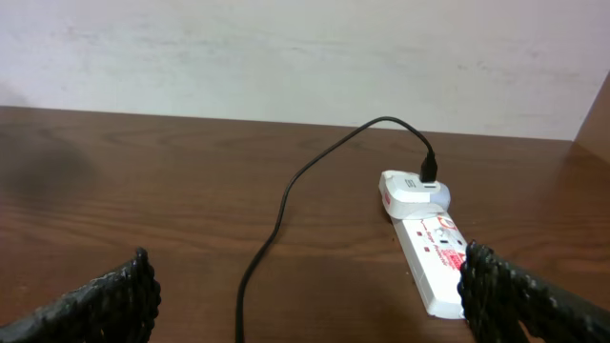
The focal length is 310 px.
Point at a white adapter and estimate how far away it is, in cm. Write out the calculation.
Location: (416, 200)
Edges: (408, 173), (456, 318)
Apparent size = √((456 - 408)² + (318 - 173)²) = 153 px
Real size ≈ 15.2 cm
Depth = focal length · real size / apparent size = 310 · 15.2 / 153 = 30.8 cm
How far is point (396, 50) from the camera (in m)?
0.548
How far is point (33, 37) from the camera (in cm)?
54.3
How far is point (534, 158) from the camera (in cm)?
53.9
